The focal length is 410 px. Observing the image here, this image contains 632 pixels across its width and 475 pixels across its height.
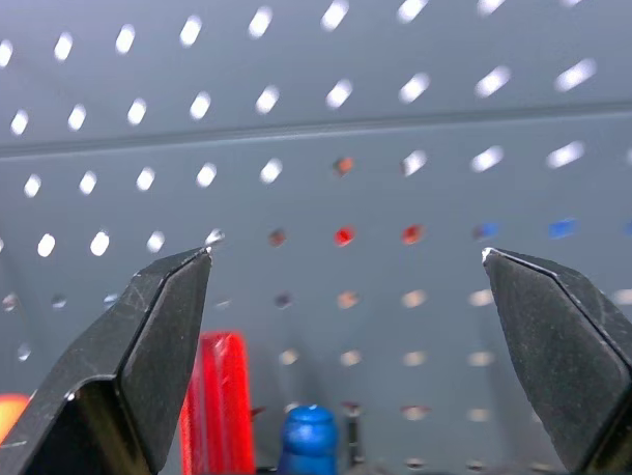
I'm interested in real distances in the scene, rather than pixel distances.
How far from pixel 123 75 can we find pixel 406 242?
117 millimetres

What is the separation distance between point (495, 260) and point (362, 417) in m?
0.09

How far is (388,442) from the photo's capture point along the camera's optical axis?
6.22 inches

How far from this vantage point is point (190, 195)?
0.15 m

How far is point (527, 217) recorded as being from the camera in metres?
0.14

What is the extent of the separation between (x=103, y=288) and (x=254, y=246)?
0.07m

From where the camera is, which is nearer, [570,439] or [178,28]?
[570,439]

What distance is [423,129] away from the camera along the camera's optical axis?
134 millimetres

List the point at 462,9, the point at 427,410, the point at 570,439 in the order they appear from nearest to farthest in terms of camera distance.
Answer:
the point at 570,439 → the point at 462,9 → the point at 427,410

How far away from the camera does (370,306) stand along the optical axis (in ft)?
0.49

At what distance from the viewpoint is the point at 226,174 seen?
0.15 meters

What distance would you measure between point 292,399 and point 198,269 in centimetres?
8.8

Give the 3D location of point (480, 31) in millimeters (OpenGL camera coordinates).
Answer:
(51, 63, -126)

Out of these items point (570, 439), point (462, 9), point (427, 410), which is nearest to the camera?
point (570, 439)

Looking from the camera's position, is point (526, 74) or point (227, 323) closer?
point (526, 74)

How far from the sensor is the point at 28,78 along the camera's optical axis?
154 millimetres

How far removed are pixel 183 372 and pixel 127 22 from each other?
0.413 ft

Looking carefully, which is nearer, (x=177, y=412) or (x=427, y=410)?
(x=177, y=412)

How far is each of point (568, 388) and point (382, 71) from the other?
0.10 metres

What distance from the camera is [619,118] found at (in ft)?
0.41

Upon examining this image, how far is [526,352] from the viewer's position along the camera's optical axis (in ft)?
0.28

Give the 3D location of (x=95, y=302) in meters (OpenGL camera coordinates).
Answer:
(-0.090, -0.027, -0.167)

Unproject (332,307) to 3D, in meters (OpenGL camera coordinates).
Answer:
(0.006, -0.026, -0.151)
